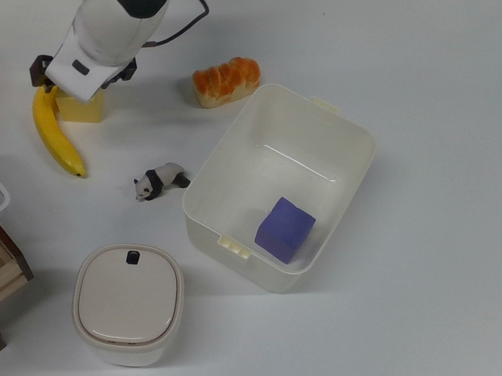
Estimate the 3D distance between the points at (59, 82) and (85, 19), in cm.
9.5
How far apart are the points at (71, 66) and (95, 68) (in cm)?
2.9
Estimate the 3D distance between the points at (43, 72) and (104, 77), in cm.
12.5
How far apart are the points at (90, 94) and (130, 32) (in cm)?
12.1
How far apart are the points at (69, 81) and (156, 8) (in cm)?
16.2
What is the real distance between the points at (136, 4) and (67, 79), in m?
0.16
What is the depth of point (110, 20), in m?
0.64
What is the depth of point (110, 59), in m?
0.73
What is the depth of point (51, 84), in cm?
88.3
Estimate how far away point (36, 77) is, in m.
0.85
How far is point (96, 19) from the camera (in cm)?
65.5
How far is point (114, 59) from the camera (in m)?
0.73
